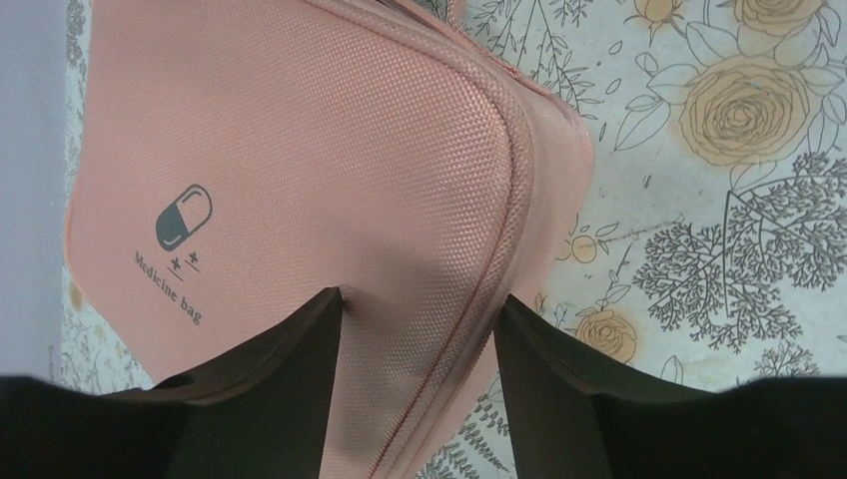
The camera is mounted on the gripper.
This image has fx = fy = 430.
Q1. fingertips—the dark pill logo distance, in cm?
A1. 11.4 centimetres

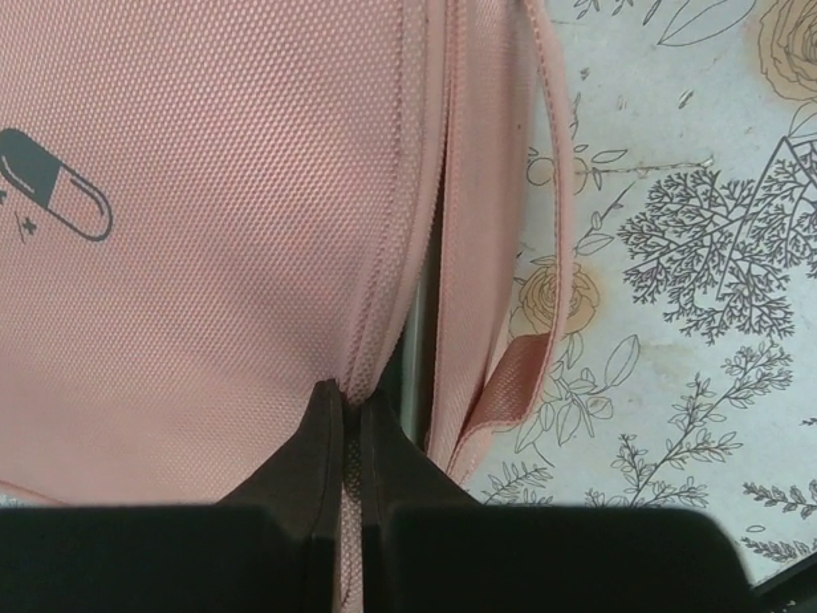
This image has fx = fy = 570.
Q2. fingertips—the dark pill logo distance, in cm?
A2. 10.6 centimetres

